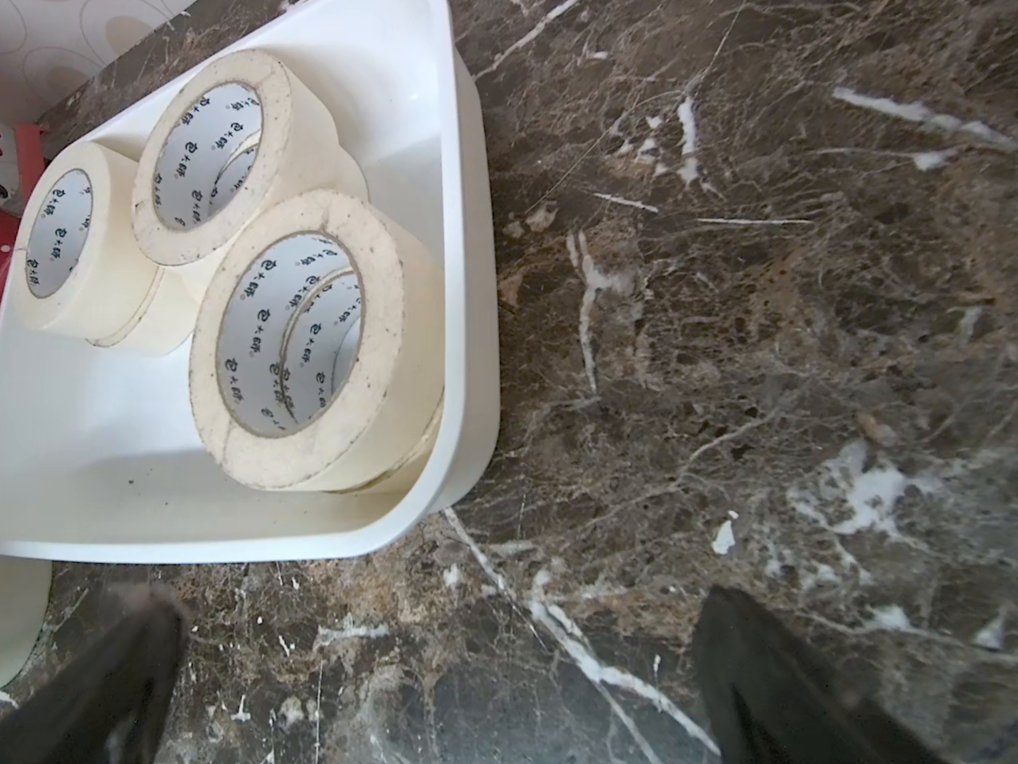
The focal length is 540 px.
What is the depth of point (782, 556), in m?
0.184
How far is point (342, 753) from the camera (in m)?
0.244
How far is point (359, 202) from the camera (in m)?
0.215
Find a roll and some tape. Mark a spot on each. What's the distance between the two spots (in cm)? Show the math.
Roll: pixel (316, 360), depth: about 27.8 cm
Tape: pixel (258, 156), depth: about 25.8 cm
Difference across the image: about 9.6 cm
Depth difference = 27.8 - 25.8 = 2.0 cm
Straight-line distance = sqrt(difference across the image^2 + depth difference^2) = sqrt(9.6^2 + 2.0^2) = 9.8 cm
